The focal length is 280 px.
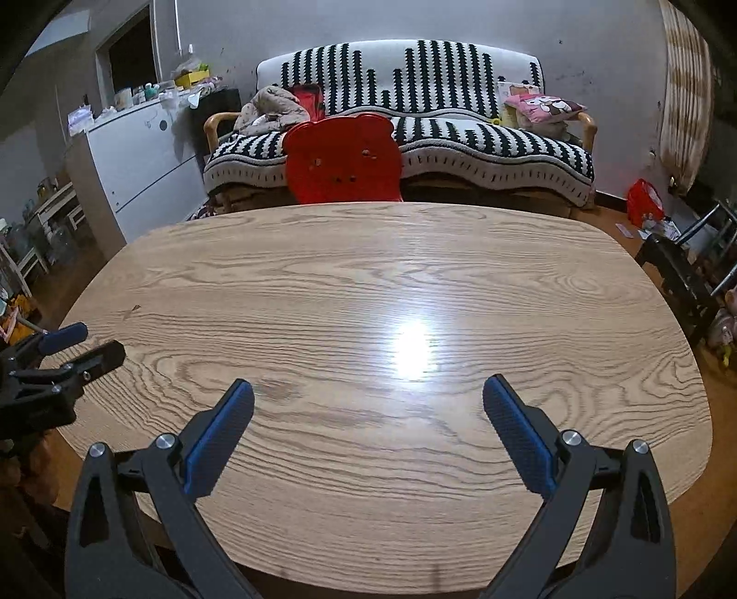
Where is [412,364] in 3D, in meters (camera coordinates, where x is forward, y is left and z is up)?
(0.256, -0.040, -0.058)

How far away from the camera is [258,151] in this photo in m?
0.946

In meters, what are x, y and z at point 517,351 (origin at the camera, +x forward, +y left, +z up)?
(0.254, -0.149, -0.050)

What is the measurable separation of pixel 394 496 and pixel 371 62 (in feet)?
5.357

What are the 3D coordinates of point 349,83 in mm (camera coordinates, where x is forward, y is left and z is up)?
(1134, 102, 1123)

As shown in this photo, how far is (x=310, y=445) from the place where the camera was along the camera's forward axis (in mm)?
206

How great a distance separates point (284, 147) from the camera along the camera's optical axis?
0.656 metres

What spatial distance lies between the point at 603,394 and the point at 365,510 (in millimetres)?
250

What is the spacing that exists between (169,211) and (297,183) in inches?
43.37

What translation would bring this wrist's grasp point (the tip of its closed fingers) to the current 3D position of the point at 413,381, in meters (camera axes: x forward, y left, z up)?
(0.115, -0.038, -0.035)

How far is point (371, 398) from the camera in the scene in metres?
0.235

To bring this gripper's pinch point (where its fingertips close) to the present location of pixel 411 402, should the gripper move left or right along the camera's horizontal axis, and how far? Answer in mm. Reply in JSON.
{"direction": "right", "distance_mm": 35}

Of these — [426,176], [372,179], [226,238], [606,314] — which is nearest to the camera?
[606,314]

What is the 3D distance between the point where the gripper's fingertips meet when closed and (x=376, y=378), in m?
0.124

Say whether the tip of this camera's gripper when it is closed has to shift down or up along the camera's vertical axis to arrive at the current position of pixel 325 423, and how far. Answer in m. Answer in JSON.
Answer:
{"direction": "down", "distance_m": 0.066}

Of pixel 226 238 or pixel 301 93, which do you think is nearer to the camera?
pixel 226 238

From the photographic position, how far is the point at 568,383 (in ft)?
0.718

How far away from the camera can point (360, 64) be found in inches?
42.35

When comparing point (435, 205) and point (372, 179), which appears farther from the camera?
point (372, 179)

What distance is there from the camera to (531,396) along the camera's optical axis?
0.218m

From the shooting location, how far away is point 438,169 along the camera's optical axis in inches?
35.12

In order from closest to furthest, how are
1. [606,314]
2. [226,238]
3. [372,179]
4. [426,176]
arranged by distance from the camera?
[606,314], [226,238], [372,179], [426,176]

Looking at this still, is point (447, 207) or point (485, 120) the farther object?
point (485, 120)

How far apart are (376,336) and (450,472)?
15.0 cm

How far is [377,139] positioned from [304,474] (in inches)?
31.46

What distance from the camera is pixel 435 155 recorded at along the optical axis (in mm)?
856

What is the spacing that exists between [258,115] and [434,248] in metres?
1.333
